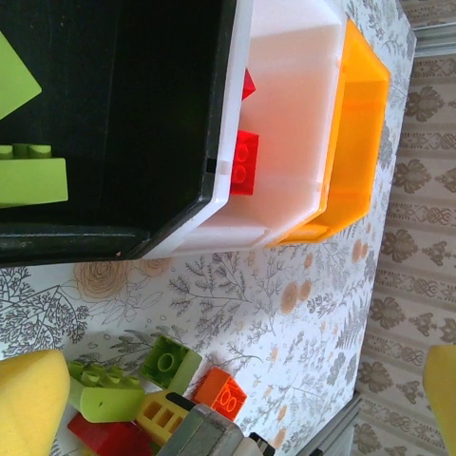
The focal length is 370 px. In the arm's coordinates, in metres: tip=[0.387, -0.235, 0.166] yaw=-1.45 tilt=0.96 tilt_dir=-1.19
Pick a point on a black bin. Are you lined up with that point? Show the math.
Black bin: at (122, 104)
Going straight down, the gripper lands at: (31, 274)
Offset right in the picture ≈ 0.067 m
Offset up in the picture ≈ 0.074 m
Picture right, in the arm's axes = (cos(yaw), sin(yaw)) = (cos(-1.45), sin(-1.45)) = (0.121, -0.993)
Picture up, in the arm's axes = (-sin(yaw), cos(yaw)) = (0.993, 0.121)
Move = offset right × picture right + offset up × picture up = 0.067 × (0.121, -0.993) + 0.074 × (0.993, 0.121) = (0.082, -0.058) m
New position = tip + move = (0.387, -0.235) + (0.082, -0.058) = (0.469, -0.293) m
Distance to move = √(0.082² + (-0.058)²) = 0.100 m
Lined up (within 0.02 m)? 0.100 ≥ 0.02, so no
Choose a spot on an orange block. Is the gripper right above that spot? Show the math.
Orange block: at (221, 391)
Going straight down, the gripper lands at: (31, 274)
Offset right in the picture ≈ 0.143 m
Offset up in the picture ≈ -0.156 m
Picture right, in the arm's axes = (cos(yaw), sin(yaw)) = (cos(-1.45), sin(-1.45)) = (0.121, -0.993)
Picture up, in the arm's axes = (-sin(yaw), cos(yaw)) = (0.993, 0.121)
Move = offset right × picture right + offset up × picture up = 0.143 × (0.121, -0.993) + (-0.156) × (0.993, 0.121) = (-0.138, -0.161) m
New position = tip + move = (0.387, -0.235) + (-0.138, -0.161) = (0.249, -0.396) m
Distance to move = √((-0.138)² + (-0.161)²) = 0.212 m
Lined up (within 0.02 m)? 0.212 ≥ 0.02, so no
